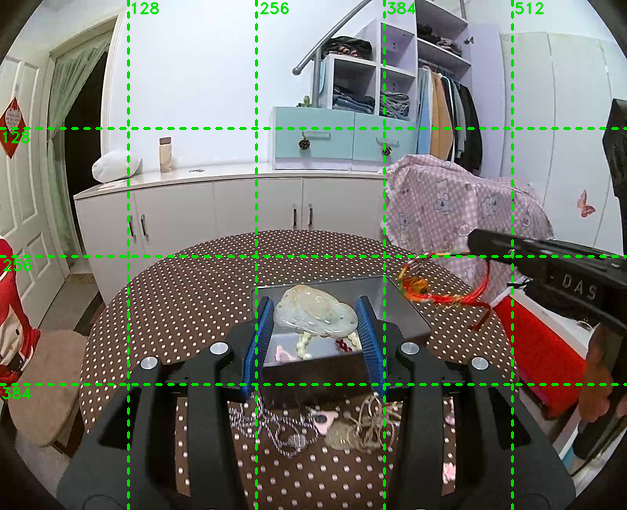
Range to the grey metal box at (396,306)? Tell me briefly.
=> Looks like 20.8cm.
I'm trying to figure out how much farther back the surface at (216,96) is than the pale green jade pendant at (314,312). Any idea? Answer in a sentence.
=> It's 97.9cm farther away.
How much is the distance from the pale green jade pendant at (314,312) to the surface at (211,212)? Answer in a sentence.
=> I'd say 93.0cm.
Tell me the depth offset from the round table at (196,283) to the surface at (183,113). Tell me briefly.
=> Around 76.0cm deeper.
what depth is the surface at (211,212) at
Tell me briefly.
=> Roughly 92.9cm.
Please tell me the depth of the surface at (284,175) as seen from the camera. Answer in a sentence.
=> The surface at (284,175) sits about 95.1cm away.
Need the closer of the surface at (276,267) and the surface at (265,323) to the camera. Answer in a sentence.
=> The surface at (265,323) is closer to the camera.
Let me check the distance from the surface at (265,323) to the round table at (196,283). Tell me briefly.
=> Roughly 27.4cm.
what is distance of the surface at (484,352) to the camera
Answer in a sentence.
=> The depth is 21.1cm.
